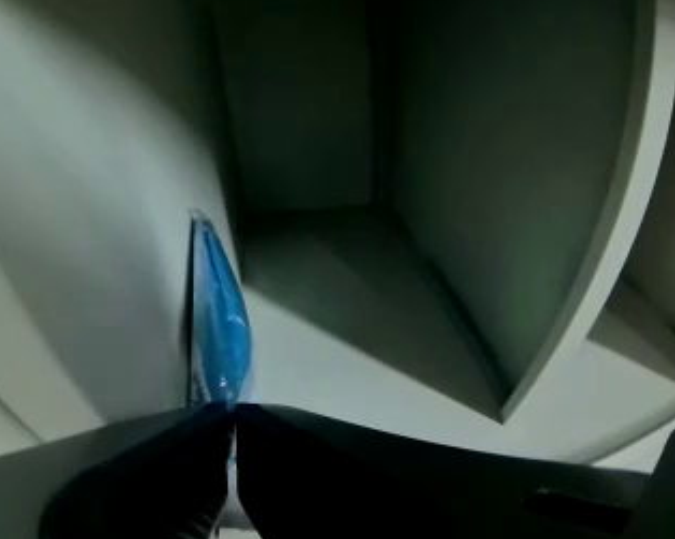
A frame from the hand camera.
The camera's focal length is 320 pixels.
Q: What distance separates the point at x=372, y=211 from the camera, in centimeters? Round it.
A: 50 cm.
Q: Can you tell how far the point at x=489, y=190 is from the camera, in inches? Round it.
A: 10 in.
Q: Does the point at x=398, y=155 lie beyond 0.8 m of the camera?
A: No.
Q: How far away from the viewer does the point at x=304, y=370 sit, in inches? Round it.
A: 10 in.
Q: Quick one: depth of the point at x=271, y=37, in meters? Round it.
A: 0.35 m.
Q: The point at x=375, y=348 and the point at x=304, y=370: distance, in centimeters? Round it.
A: 6 cm.
